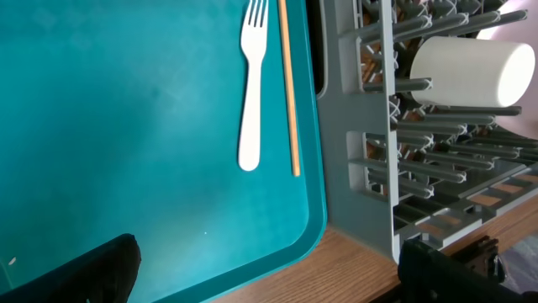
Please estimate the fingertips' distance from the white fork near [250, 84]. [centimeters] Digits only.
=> 19.4
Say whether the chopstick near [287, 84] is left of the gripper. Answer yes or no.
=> No.
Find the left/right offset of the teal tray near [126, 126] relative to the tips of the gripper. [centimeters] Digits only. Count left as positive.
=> 11.9
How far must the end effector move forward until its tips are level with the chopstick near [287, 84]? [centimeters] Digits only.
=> 21.0
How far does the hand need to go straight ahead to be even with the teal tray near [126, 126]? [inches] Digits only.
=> 5.6
